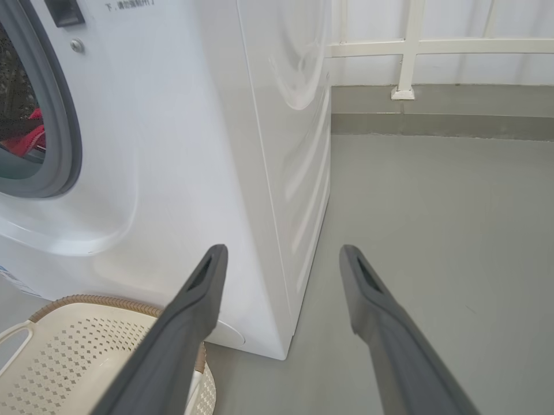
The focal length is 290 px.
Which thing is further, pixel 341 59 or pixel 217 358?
pixel 341 59

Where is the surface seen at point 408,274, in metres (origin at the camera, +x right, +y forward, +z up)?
(0.240, 0.518, -0.124)

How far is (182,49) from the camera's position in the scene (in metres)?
0.138

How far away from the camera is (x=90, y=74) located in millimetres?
183

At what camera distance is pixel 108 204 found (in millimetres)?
284

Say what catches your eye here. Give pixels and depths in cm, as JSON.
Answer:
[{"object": "white railing", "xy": [407, 52], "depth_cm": 81.3}]

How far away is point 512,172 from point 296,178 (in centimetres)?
64.6

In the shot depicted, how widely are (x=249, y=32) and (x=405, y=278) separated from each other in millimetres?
483

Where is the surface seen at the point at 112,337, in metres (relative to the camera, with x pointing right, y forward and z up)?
(-0.268, 0.449, -0.212)

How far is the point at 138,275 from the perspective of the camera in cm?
33.8

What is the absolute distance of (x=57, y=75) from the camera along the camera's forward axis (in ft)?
0.628

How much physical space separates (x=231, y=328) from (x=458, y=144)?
0.775 metres

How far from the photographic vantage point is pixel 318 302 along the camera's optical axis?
0.496 m

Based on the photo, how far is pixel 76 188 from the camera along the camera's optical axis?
28.3 cm

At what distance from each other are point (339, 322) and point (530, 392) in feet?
0.865

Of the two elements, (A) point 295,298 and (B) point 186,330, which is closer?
(B) point 186,330

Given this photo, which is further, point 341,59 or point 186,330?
point 341,59

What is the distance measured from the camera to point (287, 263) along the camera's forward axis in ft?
1.142
